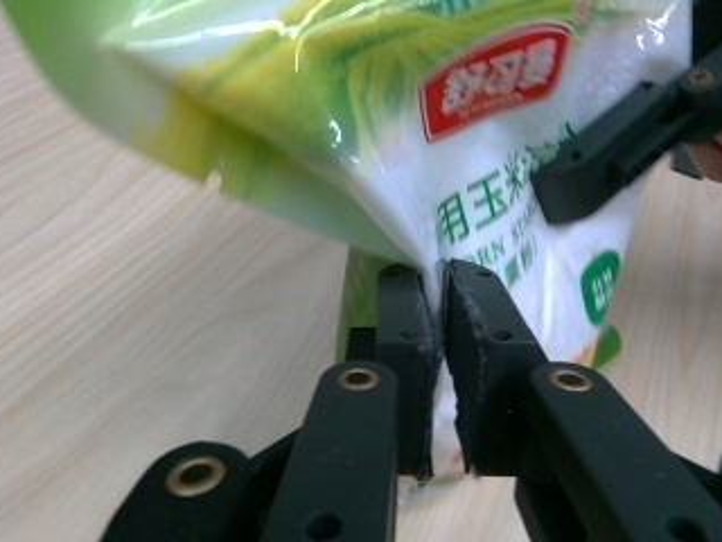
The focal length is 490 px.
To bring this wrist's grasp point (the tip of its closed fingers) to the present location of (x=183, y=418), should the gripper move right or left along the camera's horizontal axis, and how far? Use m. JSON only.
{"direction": "left", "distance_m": 0.080}

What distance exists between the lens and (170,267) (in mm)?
223

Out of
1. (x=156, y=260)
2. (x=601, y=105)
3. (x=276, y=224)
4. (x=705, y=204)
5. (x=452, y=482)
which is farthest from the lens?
(x=705, y=204)

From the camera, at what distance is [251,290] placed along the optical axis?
0.720ft

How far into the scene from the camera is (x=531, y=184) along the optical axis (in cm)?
11.6

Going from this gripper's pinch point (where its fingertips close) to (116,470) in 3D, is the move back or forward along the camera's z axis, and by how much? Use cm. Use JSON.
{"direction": "forward", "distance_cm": 5.5}

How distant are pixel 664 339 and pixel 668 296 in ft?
0.099

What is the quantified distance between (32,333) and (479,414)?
188 millimetres

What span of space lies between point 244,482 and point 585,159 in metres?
0.095

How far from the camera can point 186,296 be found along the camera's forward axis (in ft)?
0.701

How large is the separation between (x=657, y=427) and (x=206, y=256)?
0.209m

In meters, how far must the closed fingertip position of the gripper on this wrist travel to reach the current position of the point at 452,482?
0.093

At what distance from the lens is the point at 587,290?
0.465 feet

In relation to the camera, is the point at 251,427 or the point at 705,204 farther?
the point at 705,204

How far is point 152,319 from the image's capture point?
0.205 m

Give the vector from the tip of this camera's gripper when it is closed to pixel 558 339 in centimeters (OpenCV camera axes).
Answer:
(3.9, 1.2, 2.3)

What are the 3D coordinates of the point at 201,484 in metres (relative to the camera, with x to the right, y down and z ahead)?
(-0.018, 0.024, 0.056)

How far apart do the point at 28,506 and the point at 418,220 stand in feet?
0.511

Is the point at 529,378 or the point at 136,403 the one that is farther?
the point at 136,403

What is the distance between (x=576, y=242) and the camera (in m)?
0.134

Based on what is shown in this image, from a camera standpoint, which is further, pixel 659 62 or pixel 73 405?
pixel 73 405

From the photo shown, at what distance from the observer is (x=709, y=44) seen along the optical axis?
5.54 inches

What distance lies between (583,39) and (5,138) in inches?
11.05

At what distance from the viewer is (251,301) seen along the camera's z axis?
8.48 inches

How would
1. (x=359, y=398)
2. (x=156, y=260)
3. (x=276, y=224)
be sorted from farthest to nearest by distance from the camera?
(x=276, y=224) > (x=156, y=260) > (x=359, y=398)

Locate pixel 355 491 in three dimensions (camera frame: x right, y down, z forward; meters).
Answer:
(-0.001, 0.022, 0.050)

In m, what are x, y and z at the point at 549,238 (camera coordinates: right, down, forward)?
(0.050, -0.009, 0.127)
